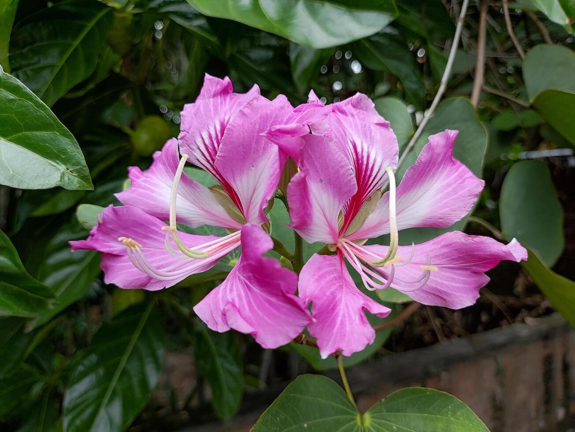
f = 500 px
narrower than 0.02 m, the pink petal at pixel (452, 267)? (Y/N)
N
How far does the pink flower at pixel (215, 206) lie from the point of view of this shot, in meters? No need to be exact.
0.22 m
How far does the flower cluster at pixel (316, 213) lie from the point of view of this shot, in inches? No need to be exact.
8 in
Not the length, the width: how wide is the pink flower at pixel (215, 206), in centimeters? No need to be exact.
10 cm
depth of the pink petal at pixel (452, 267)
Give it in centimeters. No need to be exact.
20 cm
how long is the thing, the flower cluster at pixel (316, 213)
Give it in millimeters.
166 mm
